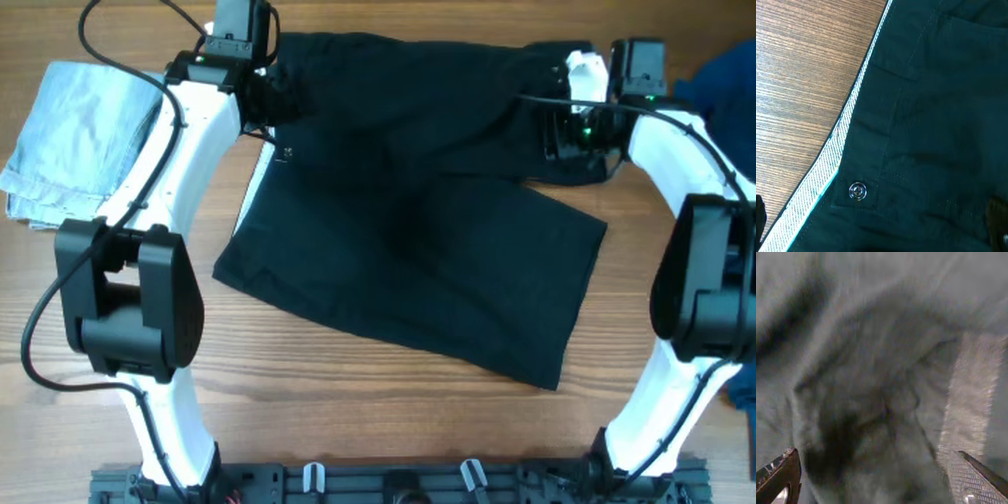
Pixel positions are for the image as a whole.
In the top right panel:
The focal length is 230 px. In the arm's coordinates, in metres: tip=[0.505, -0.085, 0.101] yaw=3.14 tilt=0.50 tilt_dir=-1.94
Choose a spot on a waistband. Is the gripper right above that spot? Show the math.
Waistband: pixel (876, 140)
Where the gripper would land: (853, 167)
Error right in the image ~ 0.020 m
Error up in the image ~ 0.023 m
Image right, in the arm's axes = (cos(yaw), sin(yaw)) = (cos(3.14), sin(3.14)) = (-1.000, 0.002)
Image up, in the arm's axes = (-sin(yaw), cos(yaw)) = (-0.002, -1.000)
Move = error right * image right + error up * image up = 0.020 * (-1.000, 0.002) + 0.023 * (-0.002, -1.000) = (-0.020, -0.023) m
New position = tip + move = (0.505, -0.085) + (-0.020, -0.023) = (0.485, -0.108) m
Distance to move = sqrt((-0.020)**2 + (-0.023)**2) = 0.030 m
Lined up (within 0.02 m)? 0.030 >= 0.02, so no
